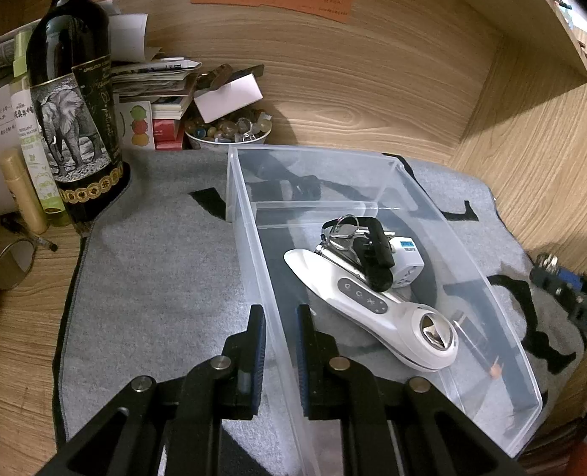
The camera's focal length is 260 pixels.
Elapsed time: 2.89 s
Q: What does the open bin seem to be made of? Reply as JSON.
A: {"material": "clear plastic"}
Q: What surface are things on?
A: Things are on a wooden tabletop partly covered by a grey cloth with black markings.
Q: Which is at a greater distance from the camera, the spot at x=459, y=136 or the white plug adapter seen at x=407, y=262?
A: The spot at x=459, y=136.
Q: Find the distance between the spot at x=321, y=169 and the grey mat seen at x=164, y=271. Report lengths in centimeters.
A: 15.4 cm.
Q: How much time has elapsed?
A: The elapsed time is 2.89 s.
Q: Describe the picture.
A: A black gripper reaches toward a clear bin holding a white handheld device and other small items, with a dark bottle and assorted clutter behind it.
Q: Which of the spot at x=321, y=169 and the spot at x=446, y=298 is the camera farther from?
A: The spot at x=321, y=169.
